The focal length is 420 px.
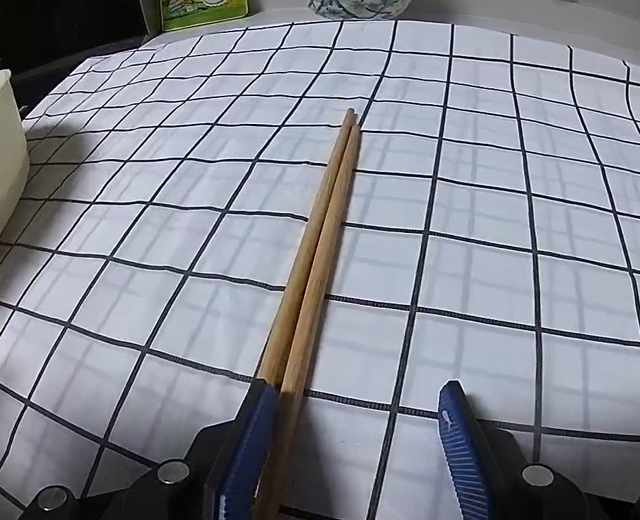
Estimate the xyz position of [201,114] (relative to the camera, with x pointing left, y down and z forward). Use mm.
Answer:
(82, -100, 269)

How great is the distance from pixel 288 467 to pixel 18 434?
11.3 cm

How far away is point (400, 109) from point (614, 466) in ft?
0.71

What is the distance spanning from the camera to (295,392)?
0.13 meters

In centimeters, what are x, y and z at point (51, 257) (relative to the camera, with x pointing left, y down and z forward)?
(14.5, -0.5, 19.4)

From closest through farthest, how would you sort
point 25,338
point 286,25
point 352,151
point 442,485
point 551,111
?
1. point 442,485
2. point 25,338
3. point 352,151
4. point 551,111
5. point 286,25

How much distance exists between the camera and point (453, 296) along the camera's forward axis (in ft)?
0.48

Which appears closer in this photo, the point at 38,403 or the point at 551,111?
the point at 38,403

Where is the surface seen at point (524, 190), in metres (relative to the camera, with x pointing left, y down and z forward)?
(-0.097, -0.035, 0.184)

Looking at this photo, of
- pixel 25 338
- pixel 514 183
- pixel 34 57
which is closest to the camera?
pixel 25 338

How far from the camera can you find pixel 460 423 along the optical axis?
0.09 metres

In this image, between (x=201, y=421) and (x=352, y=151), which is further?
(x=352, y=151)

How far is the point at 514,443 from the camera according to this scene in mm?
81

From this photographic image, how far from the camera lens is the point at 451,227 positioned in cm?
17.1

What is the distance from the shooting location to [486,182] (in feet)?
0.62

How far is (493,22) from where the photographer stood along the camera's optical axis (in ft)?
1.24

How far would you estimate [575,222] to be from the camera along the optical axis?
0.17 m

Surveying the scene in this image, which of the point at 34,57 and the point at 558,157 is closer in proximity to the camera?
the point at 558,157

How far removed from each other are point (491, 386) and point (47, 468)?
16.0 cm

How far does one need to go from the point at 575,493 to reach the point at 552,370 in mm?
71

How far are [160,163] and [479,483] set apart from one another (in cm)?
23.1

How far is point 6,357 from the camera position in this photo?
15.2 centimetres

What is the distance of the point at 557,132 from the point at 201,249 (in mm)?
210
